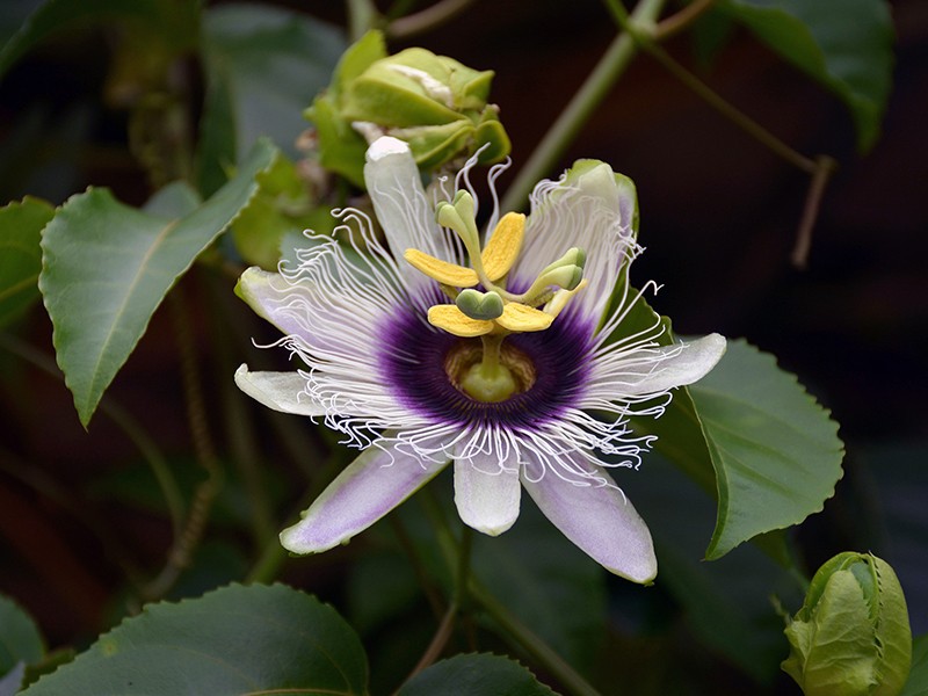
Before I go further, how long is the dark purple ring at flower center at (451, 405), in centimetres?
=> close to 3.1 cm
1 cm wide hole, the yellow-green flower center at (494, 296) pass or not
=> no
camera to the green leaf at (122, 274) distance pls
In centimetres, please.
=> Close to 22.6 cm.
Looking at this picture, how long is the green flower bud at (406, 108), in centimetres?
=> I'd guess 2.6 cm.
